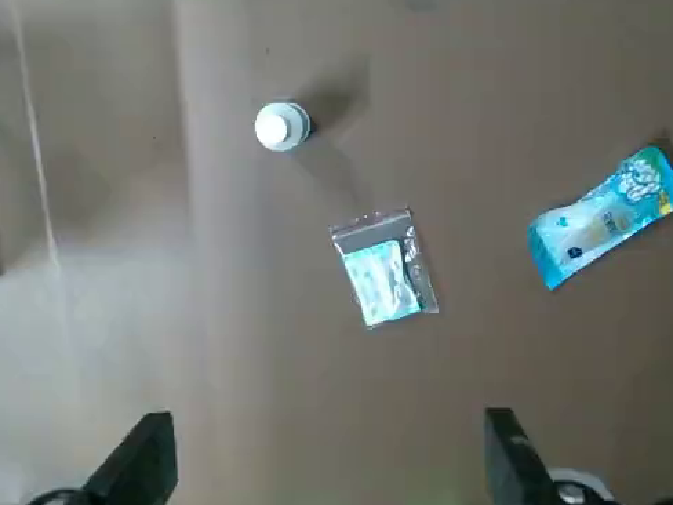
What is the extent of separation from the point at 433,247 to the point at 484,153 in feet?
0.380

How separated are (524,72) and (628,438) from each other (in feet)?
1.480

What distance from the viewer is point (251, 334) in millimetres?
637

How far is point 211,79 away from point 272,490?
50.5 centimetres

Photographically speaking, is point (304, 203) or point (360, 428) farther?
point (360, 428)

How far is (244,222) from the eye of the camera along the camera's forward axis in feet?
1.968

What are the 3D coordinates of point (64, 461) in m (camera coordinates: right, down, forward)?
(-0.346, 0.266, 0.707)

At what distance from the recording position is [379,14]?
0.528 m

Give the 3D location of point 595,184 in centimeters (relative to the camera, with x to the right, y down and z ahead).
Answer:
(27.8, -7.3, 55.5)

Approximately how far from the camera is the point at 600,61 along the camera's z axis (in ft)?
1.710

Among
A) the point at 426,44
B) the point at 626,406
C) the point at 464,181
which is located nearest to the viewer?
the point at 426,44

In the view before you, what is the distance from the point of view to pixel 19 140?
595 millimetres

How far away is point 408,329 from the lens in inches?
24.35

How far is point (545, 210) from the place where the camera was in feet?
1.863

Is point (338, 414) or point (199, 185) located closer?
point (199, 185)

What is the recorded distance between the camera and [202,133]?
57.6cm

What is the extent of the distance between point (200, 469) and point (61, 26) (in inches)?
21.28

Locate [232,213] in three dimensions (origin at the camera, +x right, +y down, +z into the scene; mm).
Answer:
(-115, -44, 598)

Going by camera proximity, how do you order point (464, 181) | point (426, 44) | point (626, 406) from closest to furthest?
1. point (426, 44)
2. point (464, 181)
3. point (626, 406)

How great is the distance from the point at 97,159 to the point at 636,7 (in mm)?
586

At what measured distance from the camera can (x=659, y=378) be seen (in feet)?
2.002

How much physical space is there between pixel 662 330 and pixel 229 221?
1.664 ft

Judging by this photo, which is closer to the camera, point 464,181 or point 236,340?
point 464,181
